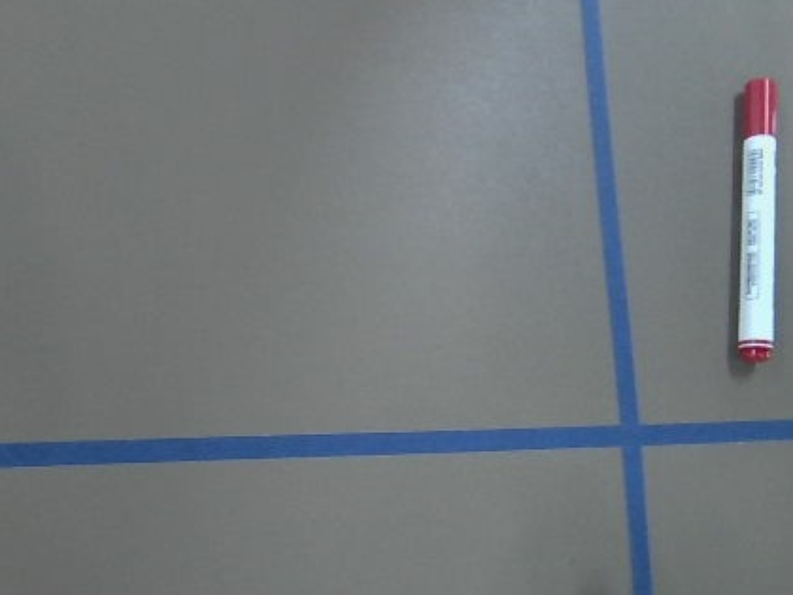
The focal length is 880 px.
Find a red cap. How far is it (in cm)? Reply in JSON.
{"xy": [761, 89], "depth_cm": 44.3}
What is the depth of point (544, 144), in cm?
42.8
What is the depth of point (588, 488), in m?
0.41
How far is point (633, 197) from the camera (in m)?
0.43
